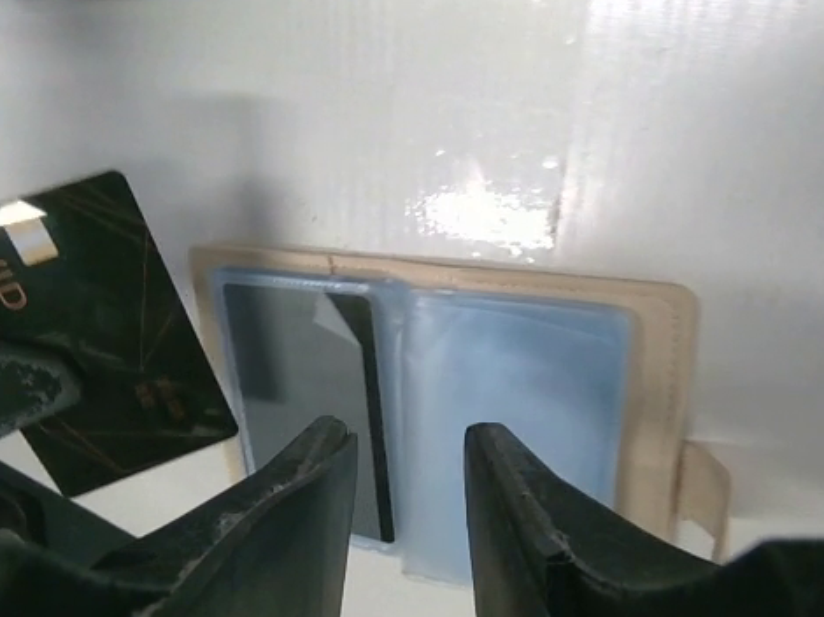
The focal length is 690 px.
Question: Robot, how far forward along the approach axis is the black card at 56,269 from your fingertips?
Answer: 4.7 cm

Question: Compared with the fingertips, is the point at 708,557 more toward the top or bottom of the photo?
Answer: Bottom

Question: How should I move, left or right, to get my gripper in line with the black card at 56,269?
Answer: Left

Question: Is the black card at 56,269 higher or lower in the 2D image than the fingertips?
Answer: Higher

